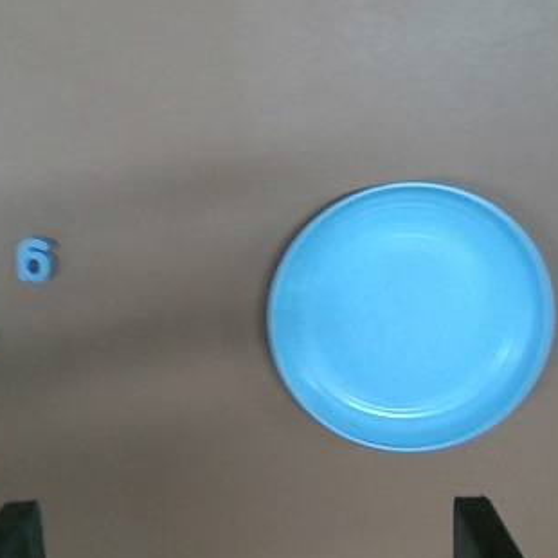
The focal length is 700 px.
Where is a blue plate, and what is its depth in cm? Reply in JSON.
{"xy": [413, 310], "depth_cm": 50.8}
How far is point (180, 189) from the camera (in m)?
0.50
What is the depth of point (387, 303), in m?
0.51
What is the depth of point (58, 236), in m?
0.51
